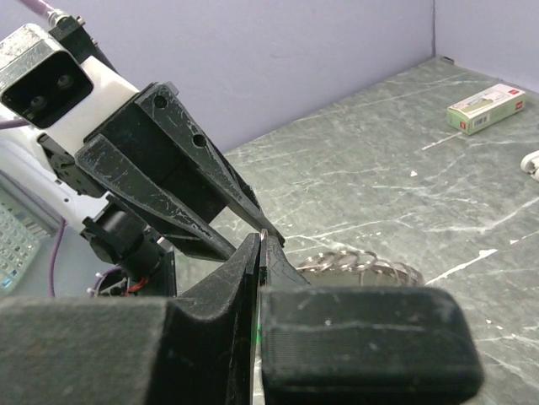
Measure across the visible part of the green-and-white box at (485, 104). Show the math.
Actual span ≈ 6.0 cm
Edges: (480, 93), (494, 123)
Span in the image = √((494 - 480)² + (123 - 93)²) = 33 px
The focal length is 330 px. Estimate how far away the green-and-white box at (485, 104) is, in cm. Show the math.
Distance = focal length · actual span / span in the image = 330 · 6.0 / 33 = 60.0 cm
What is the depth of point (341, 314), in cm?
3.3
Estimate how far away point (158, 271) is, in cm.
56.2
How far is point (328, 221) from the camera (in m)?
0.53
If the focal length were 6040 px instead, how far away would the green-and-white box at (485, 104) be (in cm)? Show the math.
Distance = focal length · actual span / span in the image = 6040 · 6.0 / 33 = 1098.2 cm
